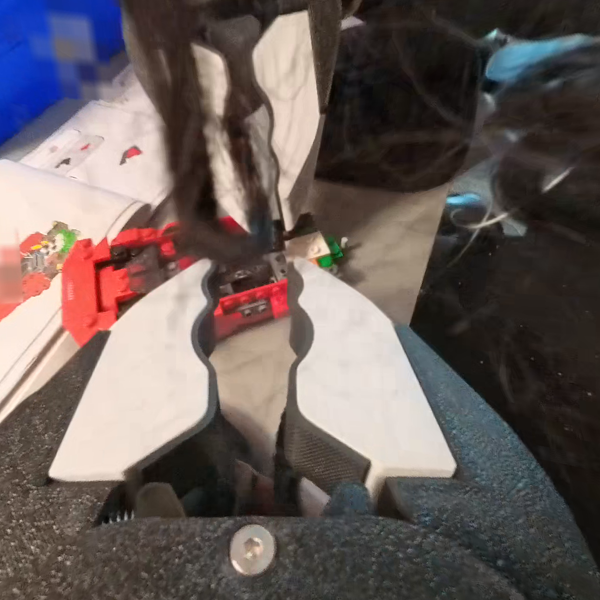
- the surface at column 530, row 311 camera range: 19.7 centimetres
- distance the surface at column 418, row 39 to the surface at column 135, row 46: 23.8 centimetres
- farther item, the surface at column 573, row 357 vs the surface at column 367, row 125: the surface at column 367, row 125
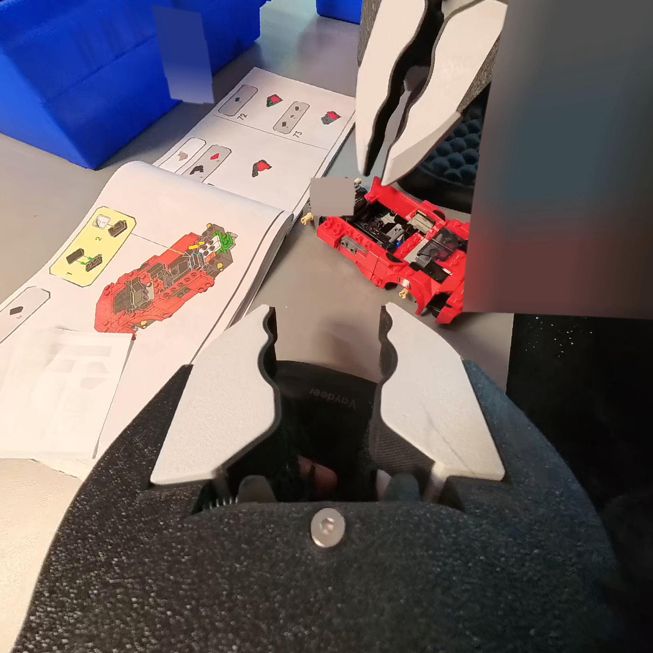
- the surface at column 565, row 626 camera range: 3.9 centimetres
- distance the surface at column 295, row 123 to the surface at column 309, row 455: 28.7 centimetres
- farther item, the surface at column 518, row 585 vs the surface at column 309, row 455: the surface at column 309, row 455
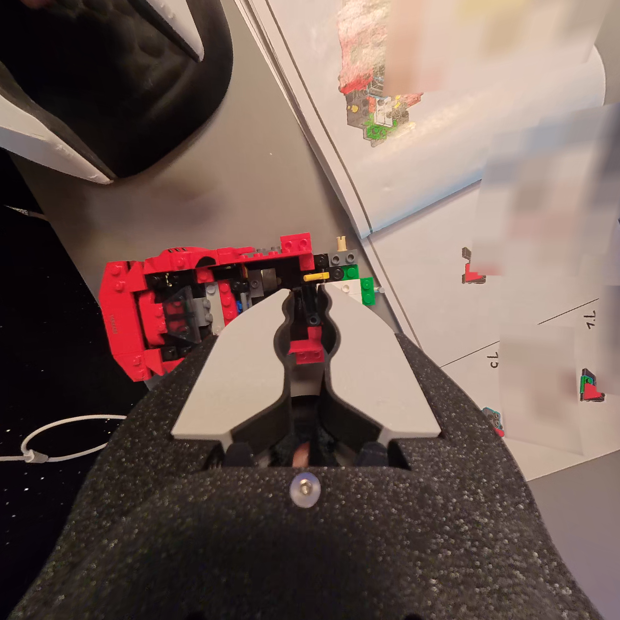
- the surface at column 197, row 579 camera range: 4.0 centimetres
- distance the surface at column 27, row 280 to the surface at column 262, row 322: 18.0 centimetres
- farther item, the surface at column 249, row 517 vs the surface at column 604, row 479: the surface at column 604, row 479
